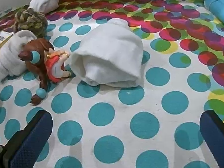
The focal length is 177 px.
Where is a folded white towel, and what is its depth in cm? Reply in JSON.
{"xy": [110, 58], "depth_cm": 14.7}
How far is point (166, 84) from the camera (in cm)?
16.9
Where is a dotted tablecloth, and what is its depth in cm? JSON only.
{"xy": [144, 124], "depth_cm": 14.3}
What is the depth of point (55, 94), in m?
0.175
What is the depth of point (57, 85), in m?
0.184
